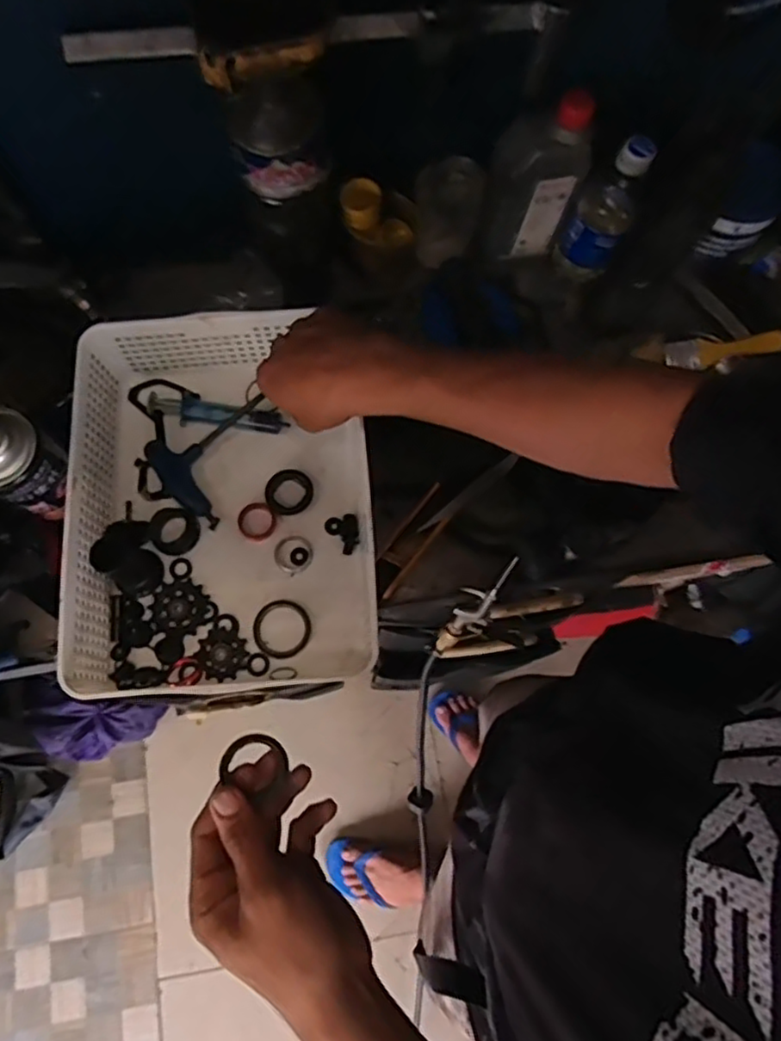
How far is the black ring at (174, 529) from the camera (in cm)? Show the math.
Edges: (146, 532), (201, 532)
Real size ≈ 5.0 cm
Apparent size = 201 - 146 = 55 px
Focal length ≈ 660 px
Depth = focal length × real size / apparent size = 660 × 5.0 / 55 = 60.0 cm
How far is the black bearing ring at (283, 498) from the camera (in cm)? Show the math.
Edges: (264, 492), (314, 492)
Real size ≈ 4.7 cm
Apparent size = 314 - 264 = 50 px
Depth = focal length × real size / apparent size = 660 × 4.7 / 50 = 62.0 cm
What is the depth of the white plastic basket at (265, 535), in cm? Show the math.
Edges: (215, 313), (215, 696)
Real size ≈ 34.3 cm
Apparent size = 696 - 313 = 383 px
Depth = focal length × real size / apparent size = 660 × 34.3 / 383 = 59.1 cm
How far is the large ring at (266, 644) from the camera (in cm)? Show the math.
Edges: (252, 629), (313, 629)
Real size ≈ 5.4 cm
Apparent size = 313 - 252 = 61 px
Depth = focal length × real size / apparent size = 660 × 5.4 / 61 = 58.4 cm
